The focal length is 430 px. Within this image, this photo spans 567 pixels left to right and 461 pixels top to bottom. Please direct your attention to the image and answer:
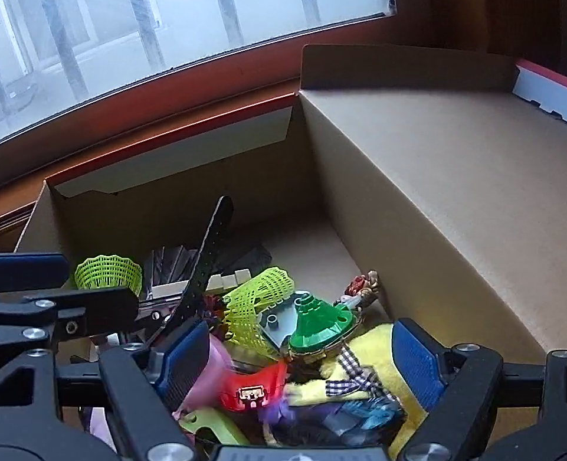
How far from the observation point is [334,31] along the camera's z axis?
1.501 ft

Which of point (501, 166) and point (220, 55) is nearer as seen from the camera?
point (501, 166)

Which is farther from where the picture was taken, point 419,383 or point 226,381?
point 226,381

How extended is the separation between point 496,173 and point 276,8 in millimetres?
457

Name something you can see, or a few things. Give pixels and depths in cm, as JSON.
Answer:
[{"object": "yellow plush", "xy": [376, 385], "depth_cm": 20.4}, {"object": "green cone toy", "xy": [318, 322], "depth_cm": 25.2}, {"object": "cardboard box", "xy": [502, 224], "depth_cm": 18.4}, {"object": "toy car", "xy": [332, 421], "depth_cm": 20.0}, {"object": "lime shuttlecocks", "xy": [108, 274], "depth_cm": 33.6}]

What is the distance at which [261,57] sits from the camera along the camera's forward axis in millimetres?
455

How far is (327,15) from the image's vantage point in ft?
1.924

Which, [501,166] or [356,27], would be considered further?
[356,27]

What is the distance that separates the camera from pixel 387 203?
0.239 metres

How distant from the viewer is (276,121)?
0.373m

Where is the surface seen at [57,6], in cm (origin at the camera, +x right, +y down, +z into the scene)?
(-31.1, -30.1, 48.4)

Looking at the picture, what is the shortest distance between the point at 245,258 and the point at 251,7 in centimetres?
38.0

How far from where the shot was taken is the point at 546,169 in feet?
0.790

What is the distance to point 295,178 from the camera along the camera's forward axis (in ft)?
1.329

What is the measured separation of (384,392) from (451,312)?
51mm

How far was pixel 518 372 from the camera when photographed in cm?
8.5

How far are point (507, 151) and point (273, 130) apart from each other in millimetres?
198

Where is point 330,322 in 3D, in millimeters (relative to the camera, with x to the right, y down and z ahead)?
(27, 53, 251)
